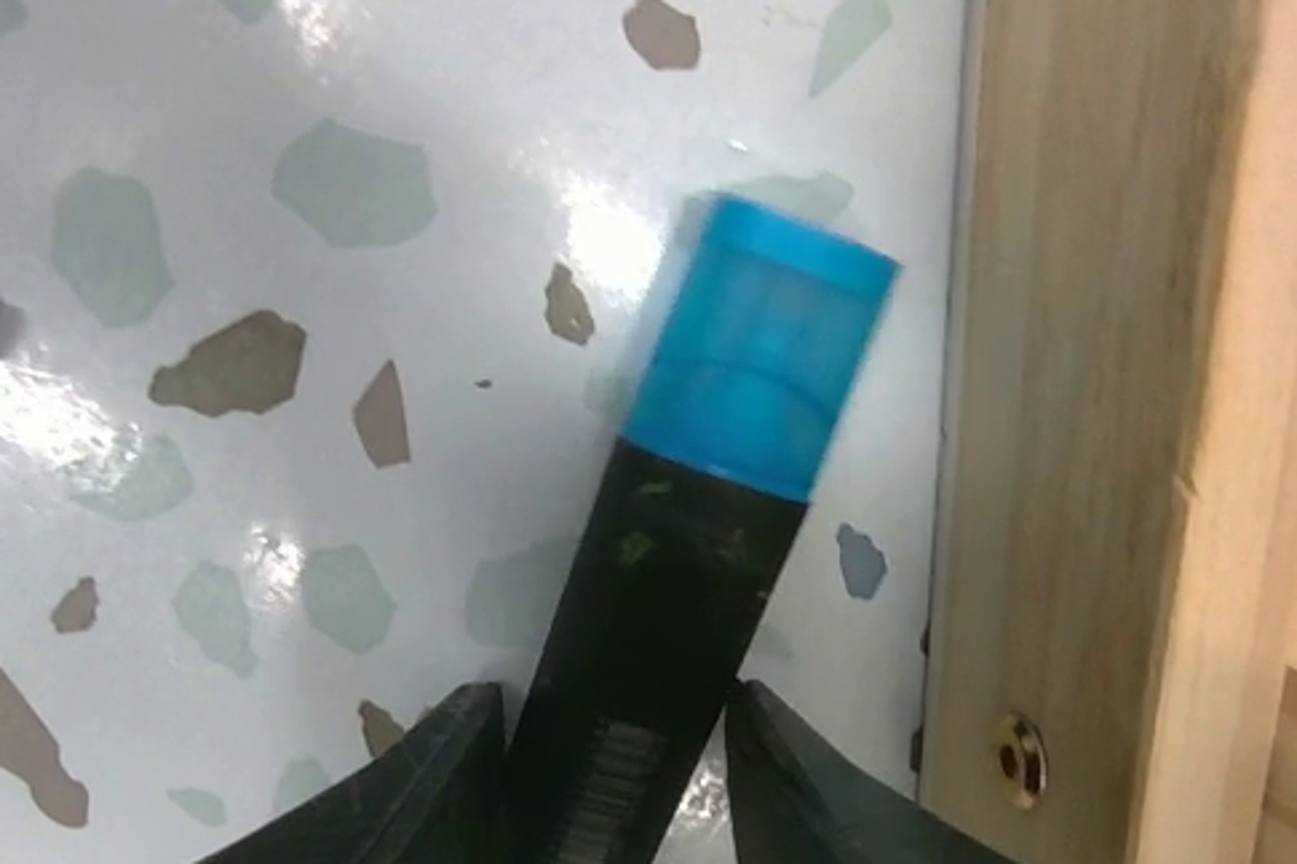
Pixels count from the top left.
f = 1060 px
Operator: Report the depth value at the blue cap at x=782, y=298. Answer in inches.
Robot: 4.8
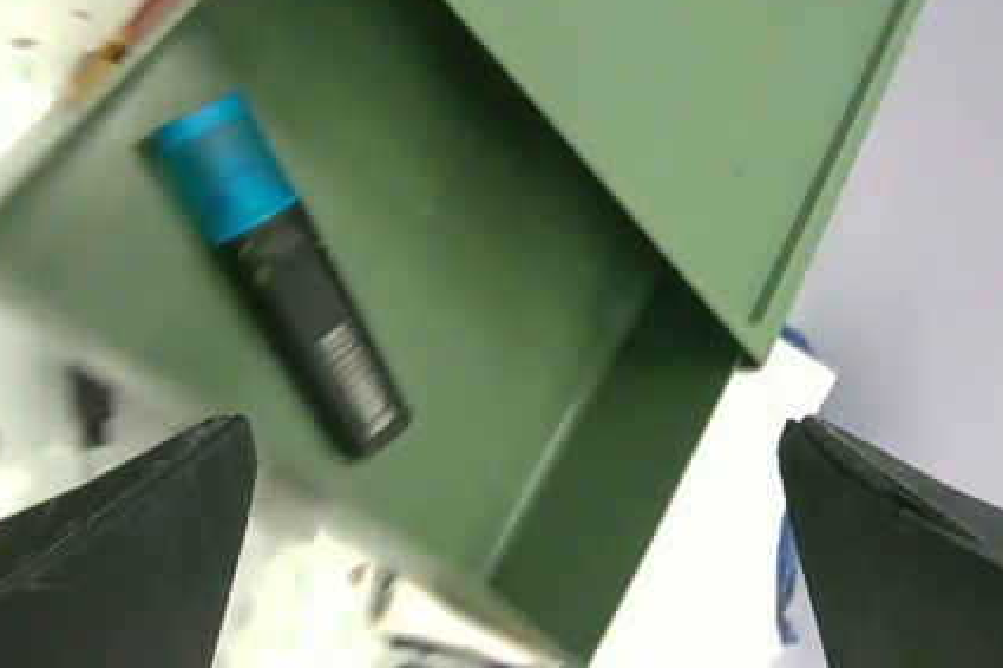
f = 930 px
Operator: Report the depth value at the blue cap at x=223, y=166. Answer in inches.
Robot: 9.2
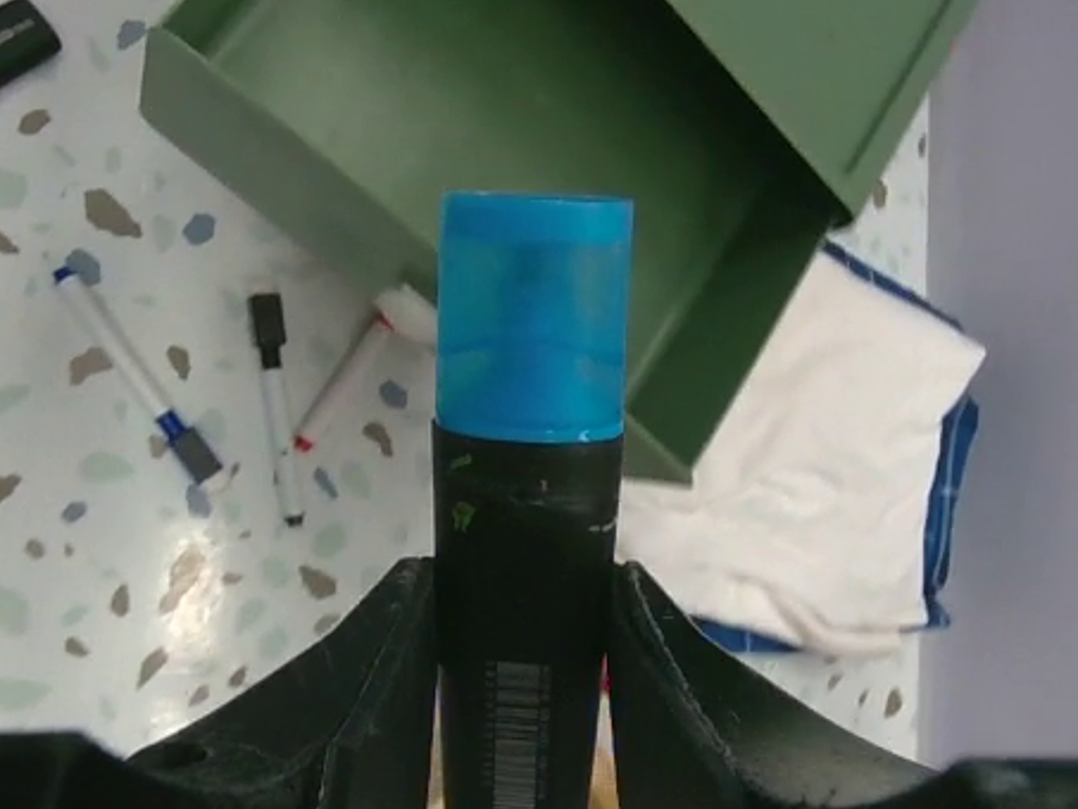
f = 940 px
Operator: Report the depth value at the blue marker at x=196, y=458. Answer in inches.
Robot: 15.7
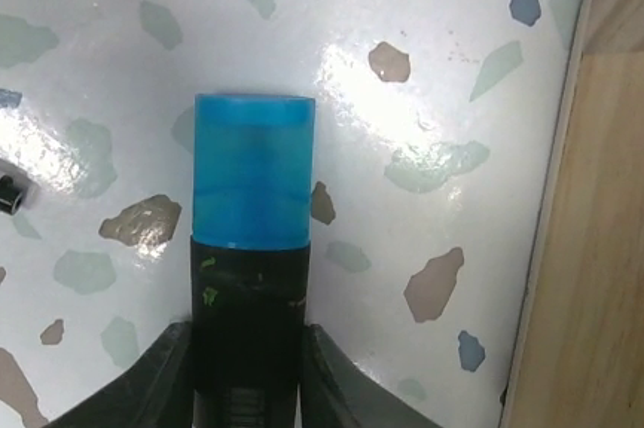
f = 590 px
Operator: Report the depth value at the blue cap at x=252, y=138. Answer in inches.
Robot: 4.7
